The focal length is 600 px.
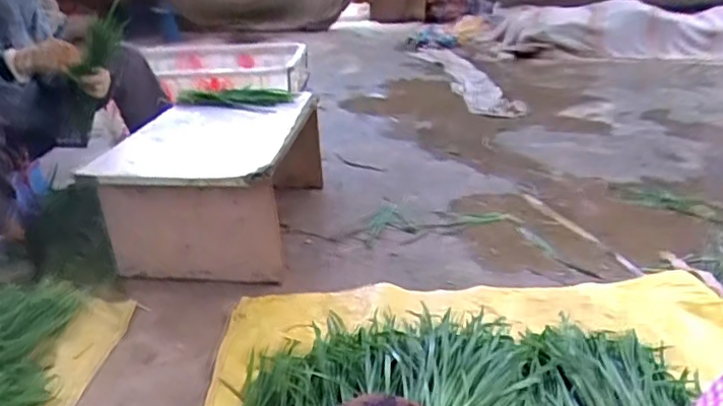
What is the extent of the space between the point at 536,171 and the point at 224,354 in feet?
4.37

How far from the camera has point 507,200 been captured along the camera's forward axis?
1.80 metres

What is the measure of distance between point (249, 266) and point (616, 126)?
1.83 metres

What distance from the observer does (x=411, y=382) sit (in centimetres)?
88.5

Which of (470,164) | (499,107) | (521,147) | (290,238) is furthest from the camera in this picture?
(499,107)

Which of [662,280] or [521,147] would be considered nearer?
[662,280]

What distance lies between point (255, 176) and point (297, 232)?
0.41 meters

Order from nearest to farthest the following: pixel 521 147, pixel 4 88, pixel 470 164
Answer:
pixel 4 88 → pixel 470 164 → pixel 521 147

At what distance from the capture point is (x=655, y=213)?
5.766 feet

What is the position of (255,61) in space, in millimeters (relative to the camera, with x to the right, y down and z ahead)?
(-346, -462, 1950)

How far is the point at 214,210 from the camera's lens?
1227 millimetres

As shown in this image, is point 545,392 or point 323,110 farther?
point 323,110

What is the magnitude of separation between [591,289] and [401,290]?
1.374 ft

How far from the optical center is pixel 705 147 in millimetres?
2383

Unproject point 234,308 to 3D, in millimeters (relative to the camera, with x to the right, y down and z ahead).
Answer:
(-261, 216, 1228)

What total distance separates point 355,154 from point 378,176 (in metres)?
0.25

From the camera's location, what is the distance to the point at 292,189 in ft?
5.73

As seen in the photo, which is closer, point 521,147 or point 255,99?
point 255,99

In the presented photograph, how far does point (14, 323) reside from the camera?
1.08 meters

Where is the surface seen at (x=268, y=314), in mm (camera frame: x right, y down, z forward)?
(-183, 219, 1182)

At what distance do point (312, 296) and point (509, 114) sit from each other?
67.41 inches

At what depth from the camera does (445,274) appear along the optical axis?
1.37 meters

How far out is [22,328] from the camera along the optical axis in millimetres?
1077
